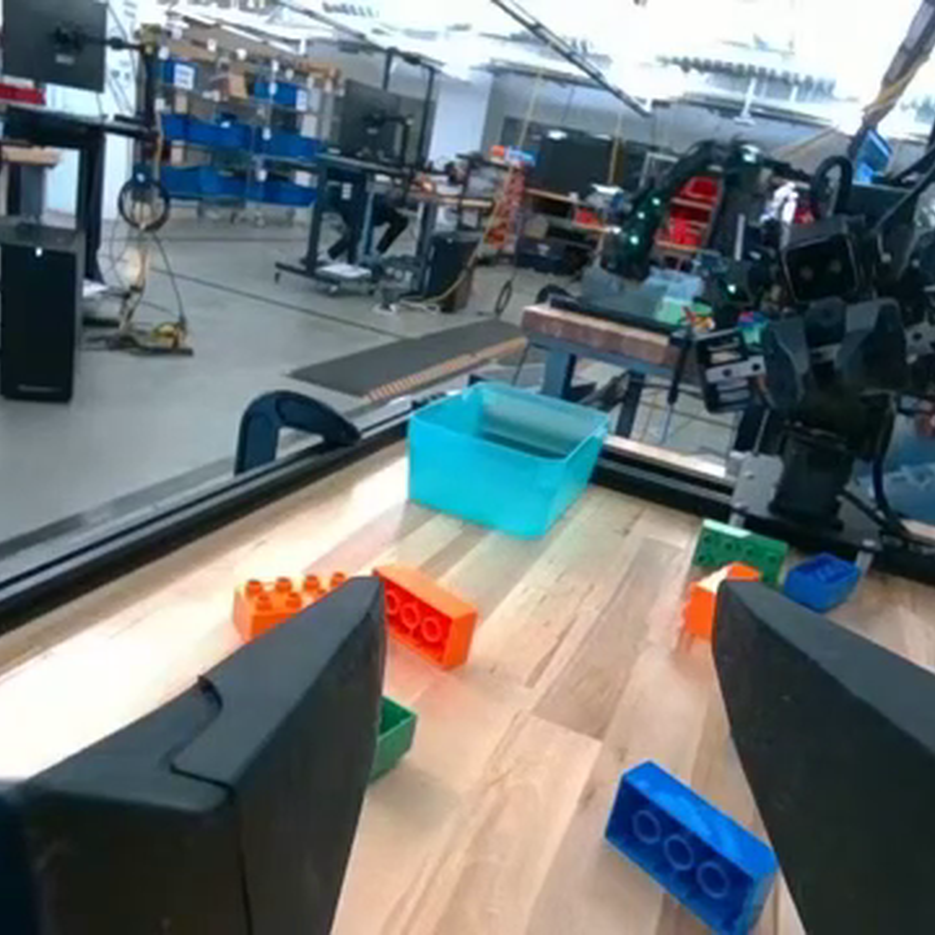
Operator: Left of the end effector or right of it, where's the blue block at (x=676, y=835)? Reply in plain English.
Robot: Easy: right.
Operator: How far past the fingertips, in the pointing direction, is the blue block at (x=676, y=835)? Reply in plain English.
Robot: Approx. 6.3 inches.
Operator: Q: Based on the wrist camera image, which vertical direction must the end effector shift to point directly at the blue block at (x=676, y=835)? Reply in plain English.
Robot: I'd say down.
